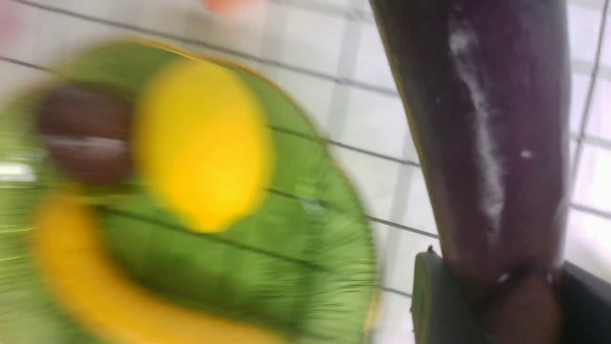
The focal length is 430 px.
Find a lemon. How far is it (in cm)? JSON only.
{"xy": [202, 139], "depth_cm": 23.5}
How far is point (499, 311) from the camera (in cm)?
9.4
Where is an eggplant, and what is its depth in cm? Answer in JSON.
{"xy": [478, 50], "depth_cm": 7.9}
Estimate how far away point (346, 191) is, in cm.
27.6
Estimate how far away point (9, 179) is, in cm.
27.6
